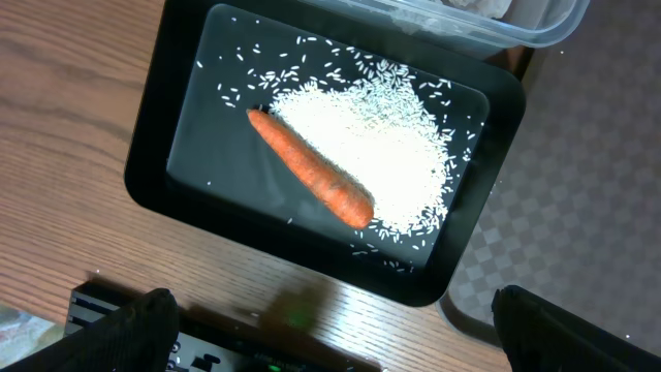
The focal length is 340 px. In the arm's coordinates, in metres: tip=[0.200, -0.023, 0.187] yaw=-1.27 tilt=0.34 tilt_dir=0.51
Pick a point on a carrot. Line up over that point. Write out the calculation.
Carrot: pixel (343, 197)
Going straight down, the gripper lands at: (347, 202)
Gap right in the image ≈ -0.004 m
Gap up in the image ≈ 0.004 m
Image right, in the arm's axes = (cos(yaw), sin(yaw)) = (cos(-1.27), sin(-1.27)) = (0.296, -0.955)
Image up, in the arm's axes = (-sin(yaw), cos(yaw)) = (0.955, 0.296)
Move = gap right × image right + gap up × image up = -0.004 × (0.296, -0.955) + 0.004 × (0.955, 0.296) = (0.003, 0.005) m
Target = tip + move = (0.200, -0.023) + (0.003, 0.005) = (0.203, -0.018) m
Length of the move = √(0.003² + 0.005²) = 0.006 m
Lined up before moving (within 0.02 m)? 0.006 < 0.02, so yes
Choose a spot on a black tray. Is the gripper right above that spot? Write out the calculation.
Black tray: pixel (168, 187)
Going straight down, the gripper lands at: (347, 202)
Gap right in the image ≈ -0.163 m
Gap up in the image ≈ 0.007 m
Image right, in the arm's axes = (cos(yaw), sin(yaw)) = (cos(-1.27), sin(-1.27)) = (0.296, -0.955)
Image up, in the arm's axes = (-sin(yaw), cos(yaw)) = (0.955, 0.296)
Move = gap right × image right + gap up × image up = -0.163 × (0.296, -0.955) + 0.007 × (0.955, 0.296) = (-0.042, 0.158) m
Target = tip + move = (0.200, -0.023) + (-0.042, 0.158) = (0.158, 0.135) m
Length of the move = √((-0.042)² + 0.158²) = 0.163 m
Lined up (within 0.02 m)? 0.163 ≥ 0.02, so no
